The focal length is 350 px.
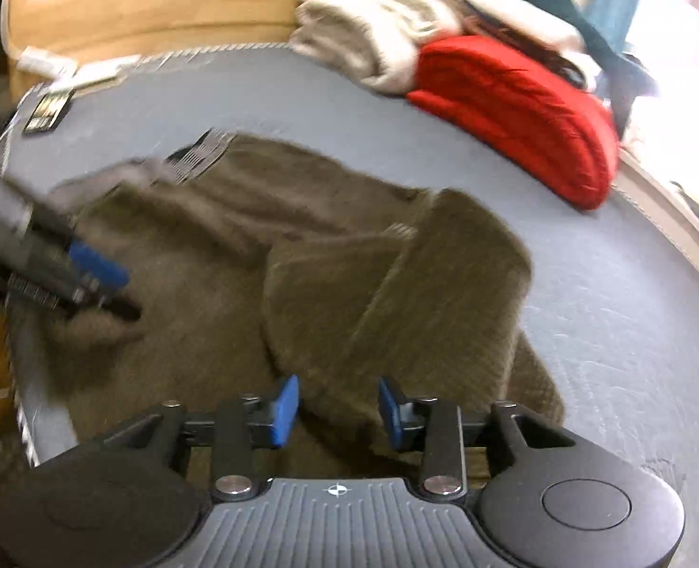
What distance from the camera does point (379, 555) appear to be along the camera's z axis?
0.134 ft

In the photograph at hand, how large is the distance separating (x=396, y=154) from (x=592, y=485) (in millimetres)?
700

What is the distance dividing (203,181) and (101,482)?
46.3 centimetres

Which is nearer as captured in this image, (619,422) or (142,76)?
(619,422)

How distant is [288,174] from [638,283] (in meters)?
0.752

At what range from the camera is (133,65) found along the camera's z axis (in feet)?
2.819

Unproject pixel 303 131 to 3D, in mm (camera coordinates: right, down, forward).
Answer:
(-93, -316, 681)

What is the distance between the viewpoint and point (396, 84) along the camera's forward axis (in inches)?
36.13

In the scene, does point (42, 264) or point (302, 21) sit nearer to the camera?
point (42, 264)

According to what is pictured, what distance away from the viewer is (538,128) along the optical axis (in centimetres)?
71.4

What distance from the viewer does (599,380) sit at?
1.237 feet

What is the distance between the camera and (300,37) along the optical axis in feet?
3.543

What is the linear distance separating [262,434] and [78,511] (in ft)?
0.164

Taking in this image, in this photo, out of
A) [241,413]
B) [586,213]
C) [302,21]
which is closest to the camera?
[241,413]

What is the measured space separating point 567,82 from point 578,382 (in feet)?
2.647

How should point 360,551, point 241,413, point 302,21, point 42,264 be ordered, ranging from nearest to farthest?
point 360,551, point 241,413, point 42,264, point 302,21

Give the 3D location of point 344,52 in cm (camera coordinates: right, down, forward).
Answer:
(-1.3, -79.0, 101.7)

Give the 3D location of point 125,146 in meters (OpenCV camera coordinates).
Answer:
(-0.430, -0.273, 0.545)

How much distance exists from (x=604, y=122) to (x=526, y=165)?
273 millimetres

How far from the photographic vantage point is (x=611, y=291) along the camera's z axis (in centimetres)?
53.5

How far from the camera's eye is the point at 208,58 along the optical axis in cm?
102.3

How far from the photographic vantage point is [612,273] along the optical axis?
0.580 metres

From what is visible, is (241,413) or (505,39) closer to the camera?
(241,413)
